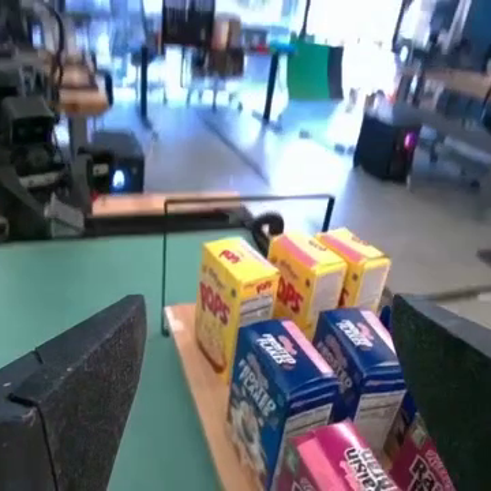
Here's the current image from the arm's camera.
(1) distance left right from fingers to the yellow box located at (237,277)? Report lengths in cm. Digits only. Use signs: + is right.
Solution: -1.1
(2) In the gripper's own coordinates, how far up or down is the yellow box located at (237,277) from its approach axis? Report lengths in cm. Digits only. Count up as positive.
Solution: -11.0
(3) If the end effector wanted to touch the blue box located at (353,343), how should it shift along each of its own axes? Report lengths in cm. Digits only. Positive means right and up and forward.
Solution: (+7.8, -13.3, +19.6)
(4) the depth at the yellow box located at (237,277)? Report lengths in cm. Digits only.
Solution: 39.7
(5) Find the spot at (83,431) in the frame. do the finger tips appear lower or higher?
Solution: higher
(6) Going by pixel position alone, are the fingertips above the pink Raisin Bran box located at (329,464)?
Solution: yes
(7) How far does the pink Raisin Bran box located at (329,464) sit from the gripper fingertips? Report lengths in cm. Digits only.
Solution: 17.9
